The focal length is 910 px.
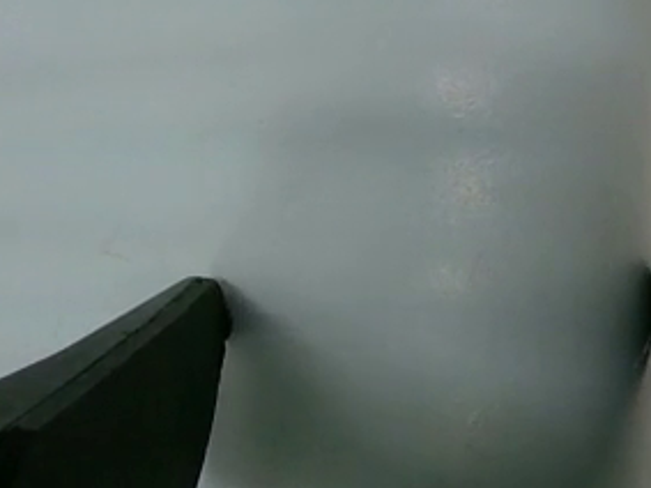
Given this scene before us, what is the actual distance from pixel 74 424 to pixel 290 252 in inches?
2.08

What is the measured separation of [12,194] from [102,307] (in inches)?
1.36

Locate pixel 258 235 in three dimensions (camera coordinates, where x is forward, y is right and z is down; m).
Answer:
(0.150, -0.010, -0.002)

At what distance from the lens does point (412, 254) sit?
0.133 m

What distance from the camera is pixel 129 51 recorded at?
0.174 metres

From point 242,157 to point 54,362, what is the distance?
54mm

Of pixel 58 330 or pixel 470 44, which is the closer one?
pixel 470 44

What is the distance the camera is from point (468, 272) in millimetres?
130

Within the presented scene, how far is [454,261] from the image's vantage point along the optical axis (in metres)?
0.131

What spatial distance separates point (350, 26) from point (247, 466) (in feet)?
0.236

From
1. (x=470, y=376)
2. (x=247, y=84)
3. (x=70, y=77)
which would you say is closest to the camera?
(x=470, y=376)

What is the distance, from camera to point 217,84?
15.9cm

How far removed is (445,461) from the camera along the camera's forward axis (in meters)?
0.131

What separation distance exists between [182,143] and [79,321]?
4.0 cm

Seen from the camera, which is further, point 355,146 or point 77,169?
point 77,169

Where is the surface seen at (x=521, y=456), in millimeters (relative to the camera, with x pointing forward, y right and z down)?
(129, 28, 30)

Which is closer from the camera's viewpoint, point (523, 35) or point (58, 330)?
point (523, 35)

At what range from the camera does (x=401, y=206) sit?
13.5 centimetres

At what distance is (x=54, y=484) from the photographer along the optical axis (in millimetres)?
95

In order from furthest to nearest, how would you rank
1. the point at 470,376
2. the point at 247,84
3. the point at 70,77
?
1. the point at 70,77
2. the point at 247,84
3. the point at 470,376

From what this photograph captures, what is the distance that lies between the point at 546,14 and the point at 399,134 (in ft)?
0.094

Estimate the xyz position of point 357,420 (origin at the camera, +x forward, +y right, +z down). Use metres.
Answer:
(0.137, 0.005, 0.026)

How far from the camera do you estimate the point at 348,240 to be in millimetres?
139
